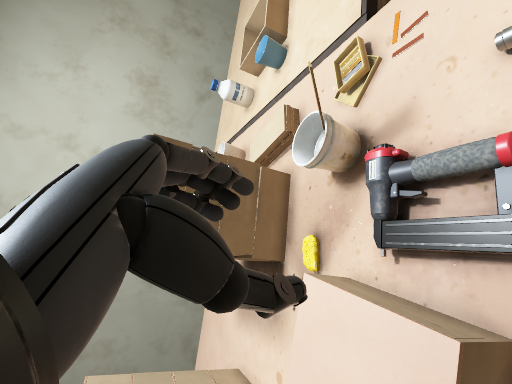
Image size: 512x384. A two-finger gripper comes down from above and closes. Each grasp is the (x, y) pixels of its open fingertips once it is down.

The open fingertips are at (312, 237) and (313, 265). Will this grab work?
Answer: No

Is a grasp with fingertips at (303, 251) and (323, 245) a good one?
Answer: Yes

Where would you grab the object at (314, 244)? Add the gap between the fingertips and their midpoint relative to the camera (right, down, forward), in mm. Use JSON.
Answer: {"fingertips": [[313, 234], [313, 274]], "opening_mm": 90, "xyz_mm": [131, 140, 616]}

